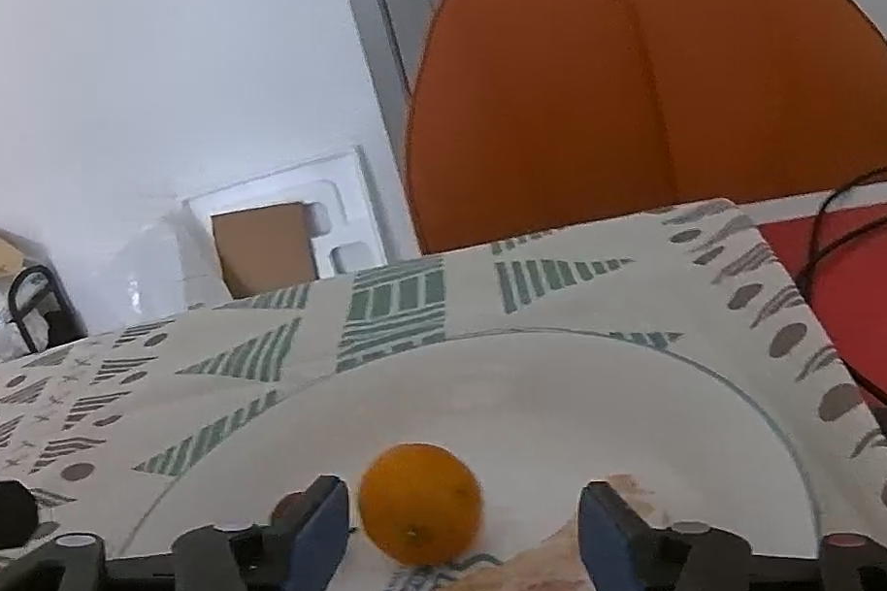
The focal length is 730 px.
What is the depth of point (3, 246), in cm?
165.4
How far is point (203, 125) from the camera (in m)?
1.614
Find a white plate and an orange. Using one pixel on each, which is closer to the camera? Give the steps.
White plate: at (543, 413), depth ~ 25.4 cm
Orange: at (419, 501), depth ~ 21.0 cm
Compare the depths: 21.0 < 25.4
Answer: orange
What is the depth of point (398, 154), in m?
1.642
